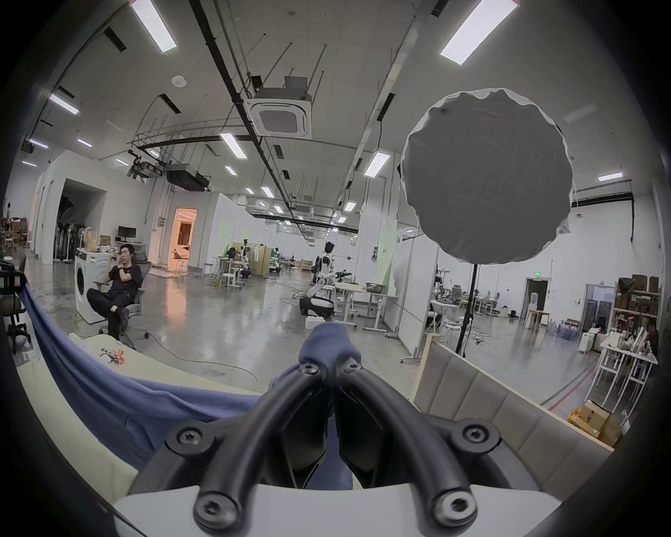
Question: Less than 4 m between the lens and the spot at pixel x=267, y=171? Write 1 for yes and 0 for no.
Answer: 0

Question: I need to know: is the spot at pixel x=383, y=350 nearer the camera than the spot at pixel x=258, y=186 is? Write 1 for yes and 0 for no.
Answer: 1

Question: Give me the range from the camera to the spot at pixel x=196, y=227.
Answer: approx. 5.61 m

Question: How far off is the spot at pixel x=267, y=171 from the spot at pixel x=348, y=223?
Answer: approx. 3.47 m

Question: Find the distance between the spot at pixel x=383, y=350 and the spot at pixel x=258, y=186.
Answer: approx. 6.91 m

